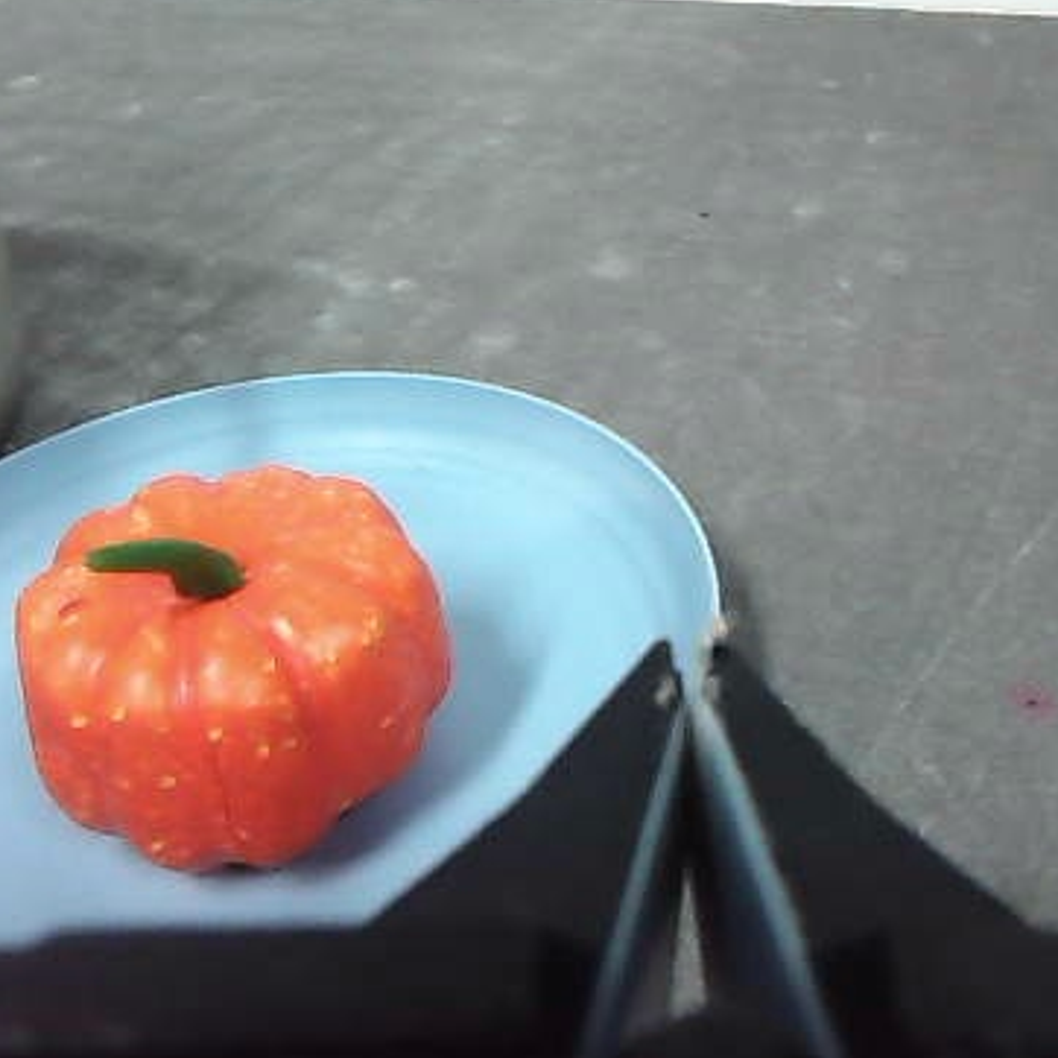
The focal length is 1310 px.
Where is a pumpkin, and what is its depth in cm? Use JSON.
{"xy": [235, 659], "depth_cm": 23.3}
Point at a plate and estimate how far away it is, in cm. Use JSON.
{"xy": [565, 515], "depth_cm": 34.0}
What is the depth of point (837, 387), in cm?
40.6
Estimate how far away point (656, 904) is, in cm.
10.2
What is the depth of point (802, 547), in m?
0.342
